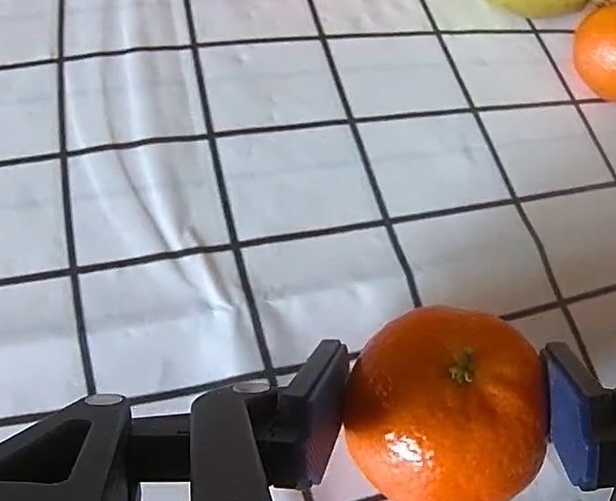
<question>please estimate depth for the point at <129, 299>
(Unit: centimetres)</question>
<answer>That's 18.3 centimetres.</answer>
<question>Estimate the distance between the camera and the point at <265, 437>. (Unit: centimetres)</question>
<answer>Roughly 10.4 centimetres.</answer>
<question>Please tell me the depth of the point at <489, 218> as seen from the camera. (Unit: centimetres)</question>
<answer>Depth: 21.6 centimetres.</answer>
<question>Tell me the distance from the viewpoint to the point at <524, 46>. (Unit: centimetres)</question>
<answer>26.1 centimetres.</answer>
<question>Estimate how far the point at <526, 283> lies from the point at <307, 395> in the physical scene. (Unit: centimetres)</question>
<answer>That's roughly 11.7 centimetres.</answer>
